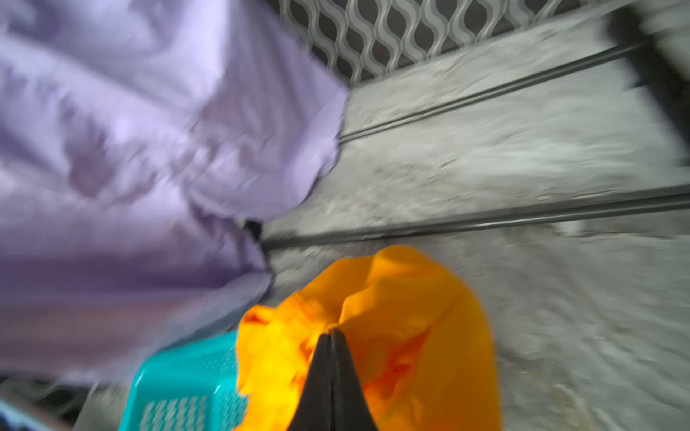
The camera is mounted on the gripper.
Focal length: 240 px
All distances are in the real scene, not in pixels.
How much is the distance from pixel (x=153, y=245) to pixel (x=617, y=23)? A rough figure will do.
633 millimeters

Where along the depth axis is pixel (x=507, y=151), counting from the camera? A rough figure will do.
316 millimeters

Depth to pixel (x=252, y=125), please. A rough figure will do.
309 millimeters

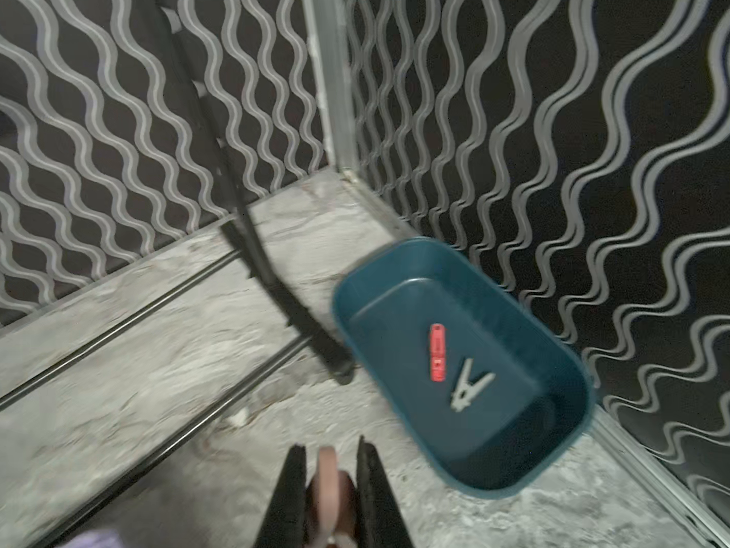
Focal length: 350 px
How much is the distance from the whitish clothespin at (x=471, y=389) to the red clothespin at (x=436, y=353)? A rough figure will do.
50 millimeters

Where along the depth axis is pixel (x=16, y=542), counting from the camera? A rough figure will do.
325 millimeters

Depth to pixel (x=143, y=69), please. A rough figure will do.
461 millimeters

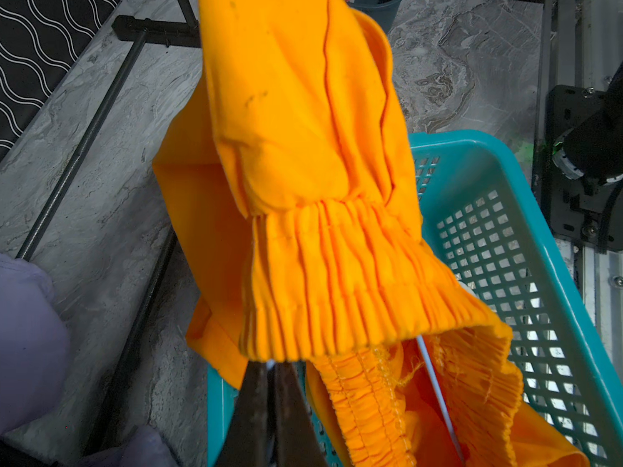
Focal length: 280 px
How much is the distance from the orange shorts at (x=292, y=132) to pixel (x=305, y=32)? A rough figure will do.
37 millimeters

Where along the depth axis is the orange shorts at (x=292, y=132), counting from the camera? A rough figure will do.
91 millimeters

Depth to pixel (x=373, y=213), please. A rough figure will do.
102 millimeters

